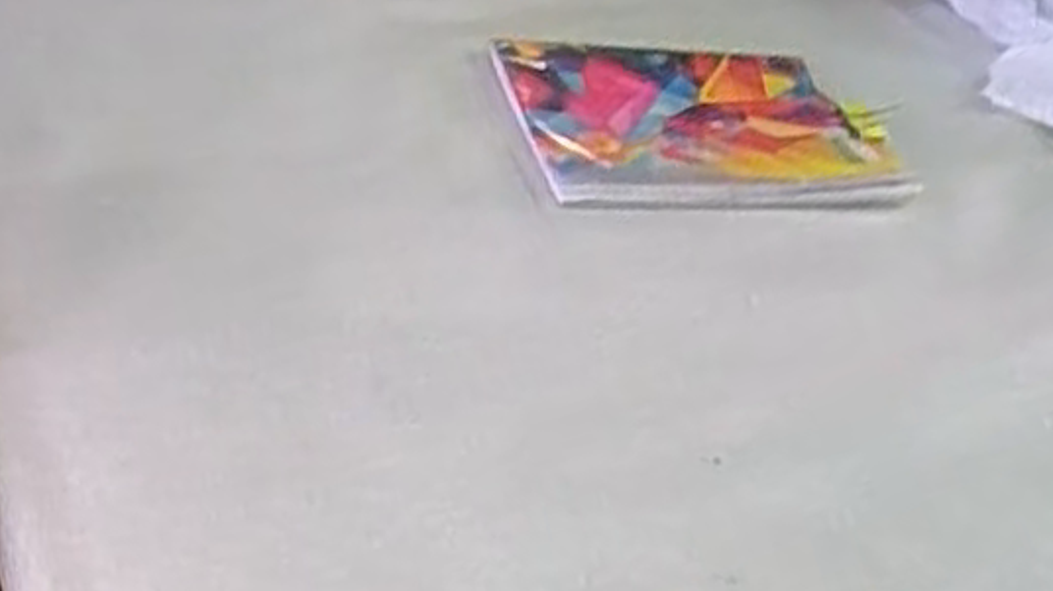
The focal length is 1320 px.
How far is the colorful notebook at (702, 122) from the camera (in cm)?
73.8
